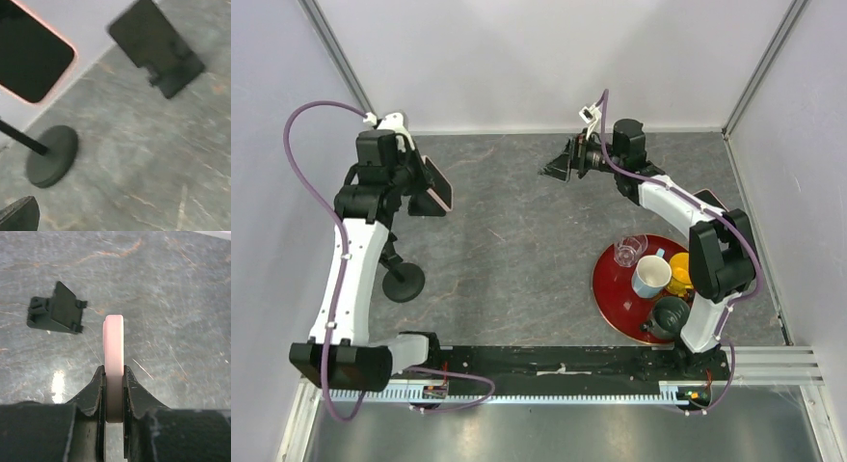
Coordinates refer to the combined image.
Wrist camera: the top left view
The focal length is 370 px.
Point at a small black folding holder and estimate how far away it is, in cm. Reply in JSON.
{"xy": [155, 43], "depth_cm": 46.8}
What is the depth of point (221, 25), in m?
0.524
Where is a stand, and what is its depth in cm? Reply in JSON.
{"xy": [49, 156], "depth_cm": 59.7}
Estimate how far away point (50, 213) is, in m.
0.559
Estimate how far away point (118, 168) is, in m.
0.517
